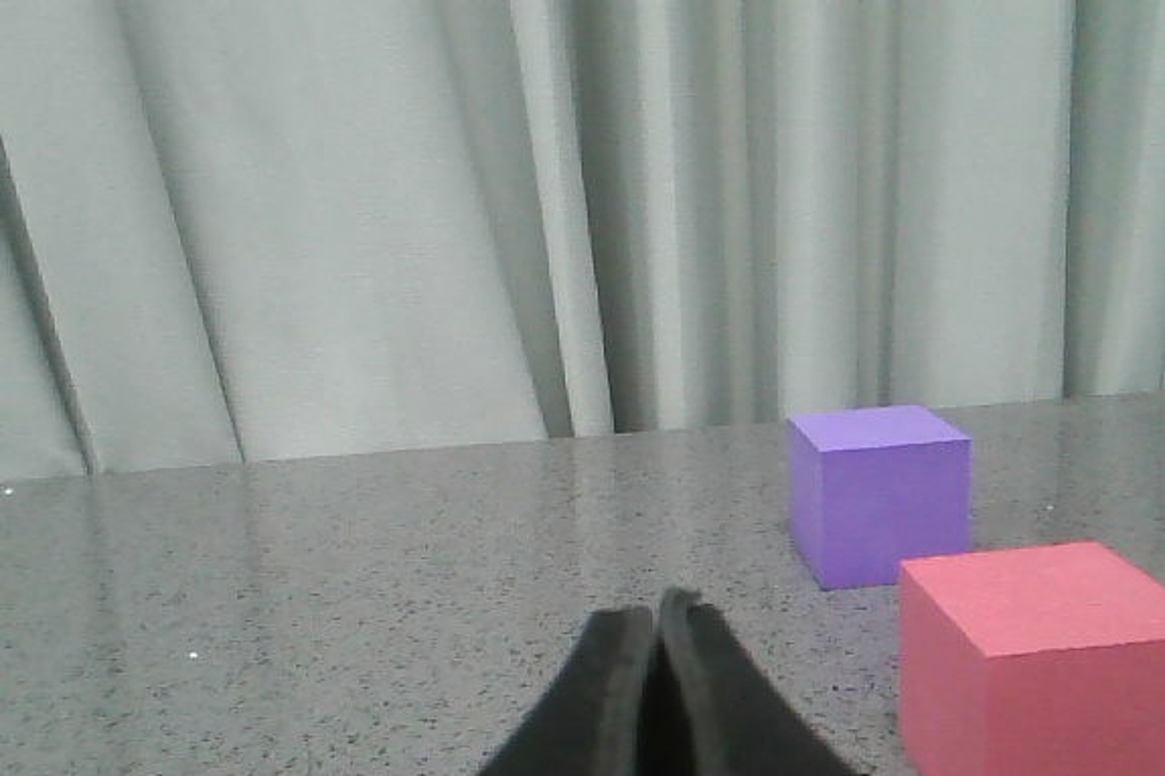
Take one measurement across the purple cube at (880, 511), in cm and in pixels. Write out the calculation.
True size ≈ 7.8 cm
Endpoints: (878, 408), (882, 582)
Size in pixels = √((882 - 878)² + (582 - 408)²) = 174 px
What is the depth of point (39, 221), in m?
0.598
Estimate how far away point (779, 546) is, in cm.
45.7
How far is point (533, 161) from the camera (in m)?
0.645
